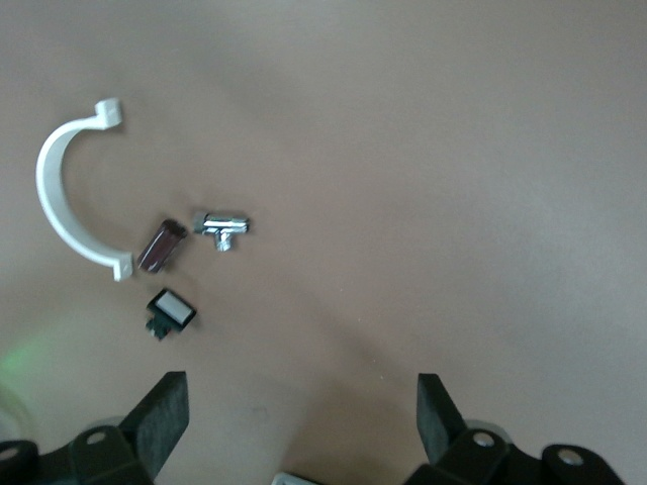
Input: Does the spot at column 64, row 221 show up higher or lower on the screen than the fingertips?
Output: higher
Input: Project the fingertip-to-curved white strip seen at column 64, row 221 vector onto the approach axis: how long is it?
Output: about 28.9 centimetres
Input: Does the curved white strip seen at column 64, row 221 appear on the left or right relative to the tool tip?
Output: left
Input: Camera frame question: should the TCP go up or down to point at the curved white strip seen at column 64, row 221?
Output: up
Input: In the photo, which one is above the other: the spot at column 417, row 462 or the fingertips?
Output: the fingertips
